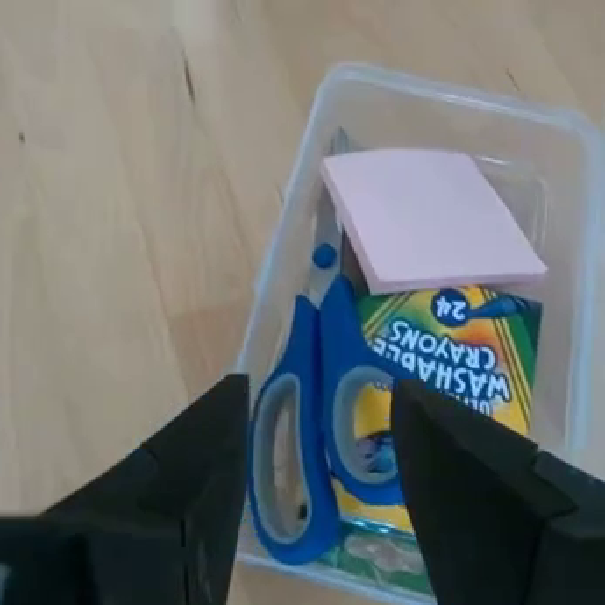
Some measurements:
Camera's view: is leftward or rightward the way to push the blue-handled scissors located at (298, 441) so it ends up touching the crayon pack located at (448, 370)?
=> rightward
If an object sitting exactly at the photo's centre swapped places with the crayon pack located at (448, 370), which way would that object move, right or left?
=> right
